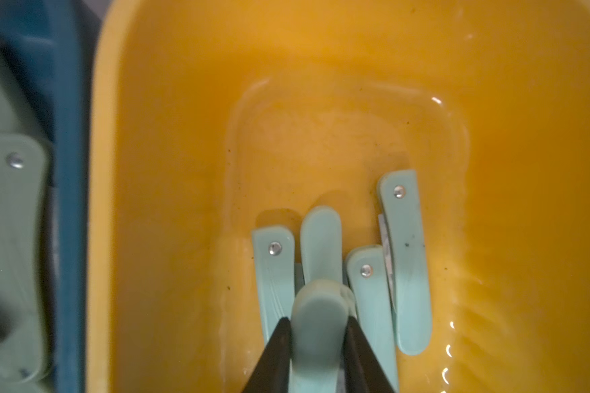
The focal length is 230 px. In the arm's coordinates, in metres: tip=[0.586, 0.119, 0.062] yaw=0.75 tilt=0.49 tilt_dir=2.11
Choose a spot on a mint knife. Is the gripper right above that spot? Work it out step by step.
Mint knife: pixel (316, 300)
Where the gripper would land: (319, 329)
Gap right in the picture ≈ -0.003 m
Gap up in the picture ≈ 0.016 m
Picture right, in the arm's axes = (cos(yaw), sin(yaw)) = (cos(0.75), sin(0.75)) = (0.732, 0.682)
Picture up, in the arm's axes = (-sin(yaw), cos(yaw)) = (-0.682, 0.732)
Move = gap right * picture right + gap up * picture up = -0.003 * (0.732, 0.682) + 0.016 * (-0.682, 0.732) = (-0.013, 0.010) m
Target = tip + move = (0.586, 0.119) + (-0.013, 0.010) = (0.573, 0.129) m
Length of the move = sqrt((-0.013)^2 + 0.010^2) = 0.016 m
Lined up (within 0.02 m)? 0.016 < 0.02, so yes
